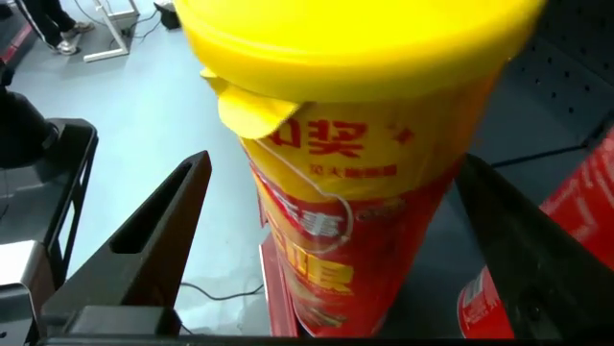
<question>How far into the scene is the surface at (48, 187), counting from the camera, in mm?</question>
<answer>414 mm</answer>
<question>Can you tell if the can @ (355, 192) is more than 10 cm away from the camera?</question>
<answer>no</answer>
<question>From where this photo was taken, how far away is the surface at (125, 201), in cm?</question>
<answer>151.8 cm</answer>
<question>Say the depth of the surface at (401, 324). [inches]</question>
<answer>8.3 in</answer>
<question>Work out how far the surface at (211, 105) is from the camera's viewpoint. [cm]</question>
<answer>188.2 cm</answer>
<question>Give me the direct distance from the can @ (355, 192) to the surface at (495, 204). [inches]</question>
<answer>1.9 in</answer>
